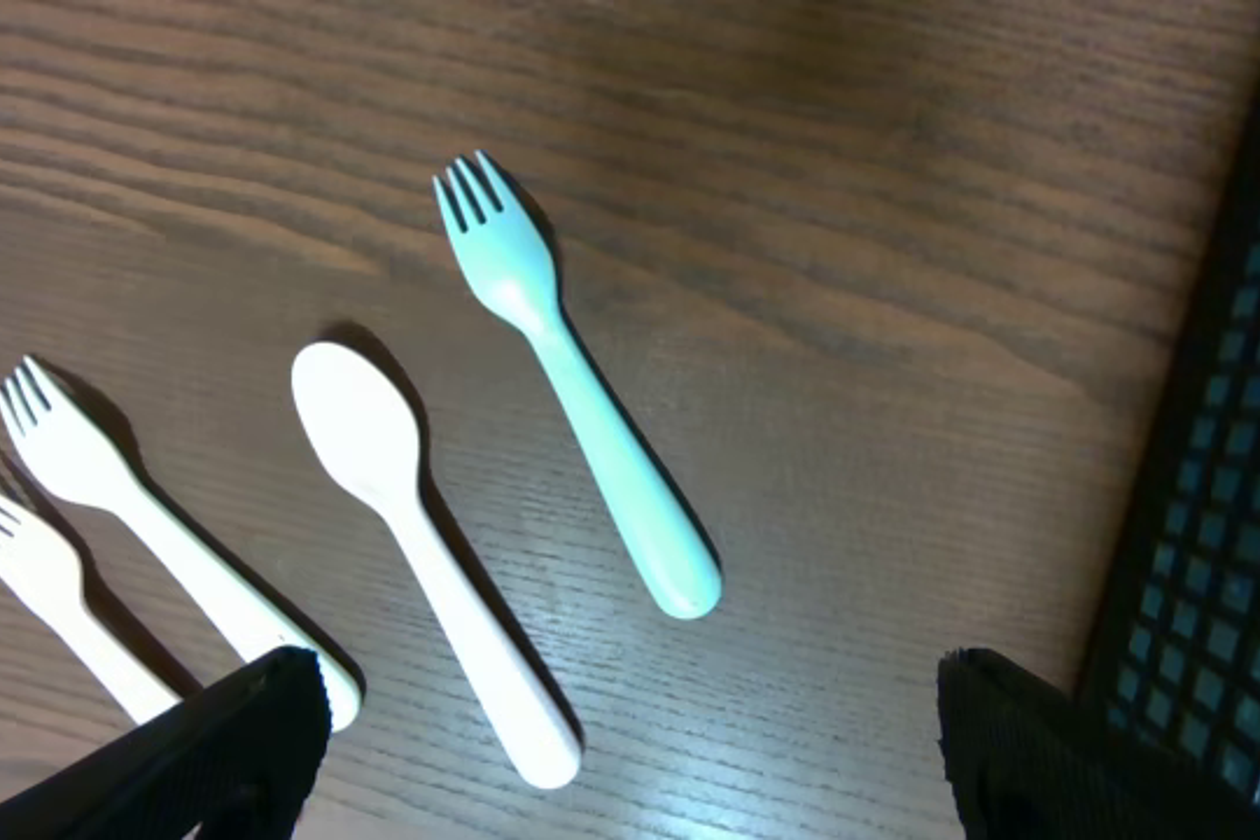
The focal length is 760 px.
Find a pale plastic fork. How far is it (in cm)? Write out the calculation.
Location: (502, 253)
Endpoints: (454, 163), (695, 616)
Size in the image = sqrt((695 - 454)^2 + (616 - 163)^2) = 513 px
Actual size ≈ 15.9 cm
Distance from the camera = focal length * actual size / size in the image = 760 * 15.9 / 513 = 23.6 cm
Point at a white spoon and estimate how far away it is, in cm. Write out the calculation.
Location: (358, 416)
Endpoints: (317, 344), (553, 787)
Size in the image = sqrt((553 - 317)^2 + (787 - 344)^2) = 502 px
Actual size ≈ 16.0 cm
Distance from the camera = focal length * actual size / size in the image = 760 * 16.0 / 502 = 24.2 cm
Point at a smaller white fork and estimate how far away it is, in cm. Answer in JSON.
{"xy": [10, 537], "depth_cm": 25.0}
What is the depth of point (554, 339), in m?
0.233
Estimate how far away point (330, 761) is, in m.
0.254
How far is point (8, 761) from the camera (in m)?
0.260
